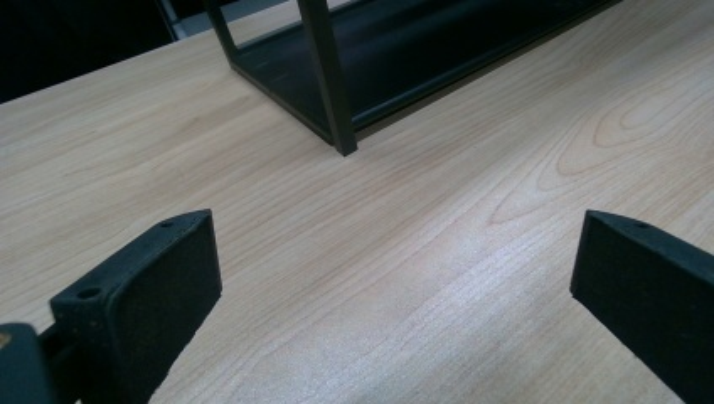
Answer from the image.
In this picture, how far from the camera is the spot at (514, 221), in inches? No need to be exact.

The spot at (514, 221) sits about 5 inches away.

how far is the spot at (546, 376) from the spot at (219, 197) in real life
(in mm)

Best guess: 151 millimetres.

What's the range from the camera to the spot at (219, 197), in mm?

The depth is 178 millimetres.

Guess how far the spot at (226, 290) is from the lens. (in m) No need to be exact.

0.14 metres, roughly.

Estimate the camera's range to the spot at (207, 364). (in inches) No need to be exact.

It's about 5 inches away.

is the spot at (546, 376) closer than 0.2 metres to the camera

Yes.

